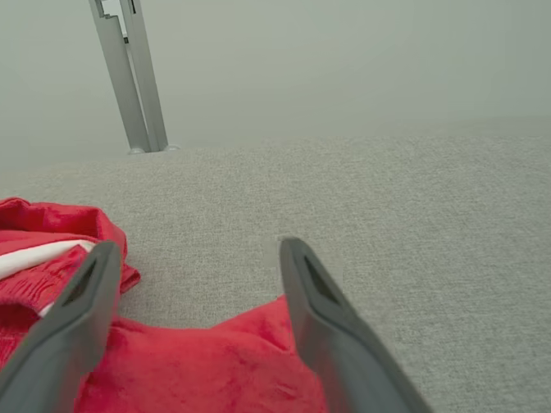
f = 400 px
The estimated depth of the surface at [168, 47] from the camera is 64 centimetres.
From the viewpoint of this photo, the surface at [306, 44] is 67 centimetres away.
As far as I can tell, the surface at [163, 357] is 17 centimetres from the camera.
Comparing how far the surface at [281, 412] and the surface at [316, 97] are from the camera, the nearer is the surface at [281, 412].
The surface at [173, 153] appears at a camera distance of 43 centimetres.
In the real scene, the surface at [168, 47] and the surface at [173, 153] are separated by 29 centimetres, point to point.
In this image, the depth of the surface at [383, 219] is roughly 31 centimetres.
Measured point to point, the surface at [306, 44] and the surface at [163, 357] are 60 centimetres apart.
